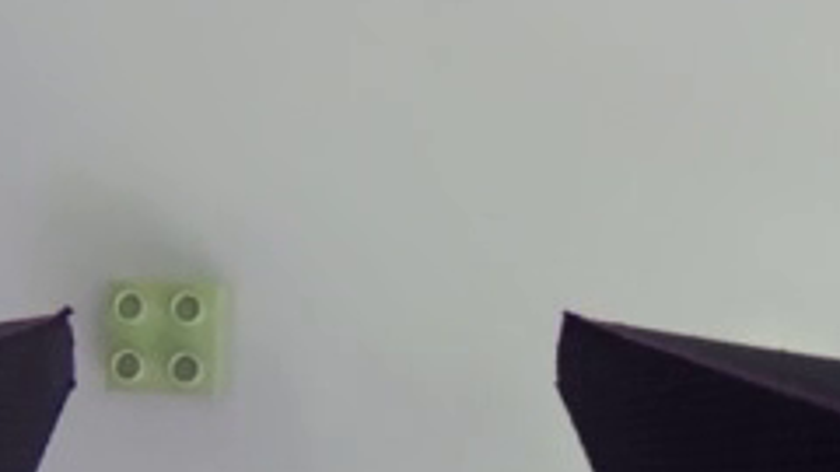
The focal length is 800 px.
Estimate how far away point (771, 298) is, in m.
0.209
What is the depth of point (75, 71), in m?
0.251
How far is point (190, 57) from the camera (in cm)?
24.8
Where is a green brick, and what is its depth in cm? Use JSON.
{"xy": [166, 312], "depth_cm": 20.1}
